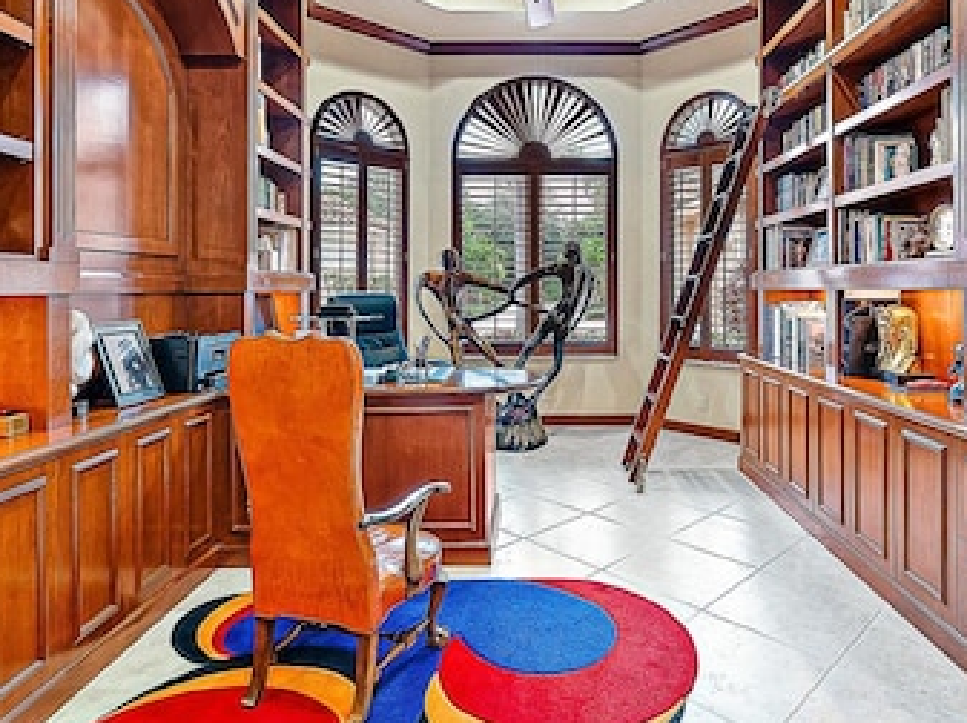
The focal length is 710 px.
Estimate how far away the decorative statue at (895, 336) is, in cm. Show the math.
Edges: (896, 303), (897, 377)
Actual span ≈ 37.4 cm
Span in the image = √((897 - 896)² + (377 - 303)²) = 74 px
Depth = focal length × actual span / span in the image = 710 × 37.4 / 74 = 358.8 cm
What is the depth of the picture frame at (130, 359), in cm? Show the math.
Edges: (114, 322), (141, 405)
Actual span ≈ 37.0 cm
Span in the image = √((141 - 114)² + (405 - 322)²) = 87 px
Depth = focal length × actual span / span in the image = 710 × 37.0 / 87 = 302.0 cm
